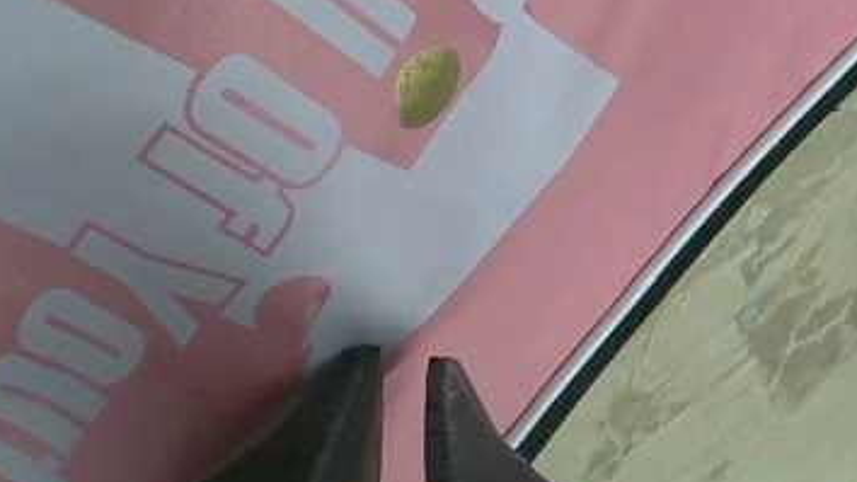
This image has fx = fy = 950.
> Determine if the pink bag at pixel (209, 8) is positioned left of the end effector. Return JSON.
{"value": true}
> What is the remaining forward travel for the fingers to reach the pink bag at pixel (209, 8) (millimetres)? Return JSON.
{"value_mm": 16}
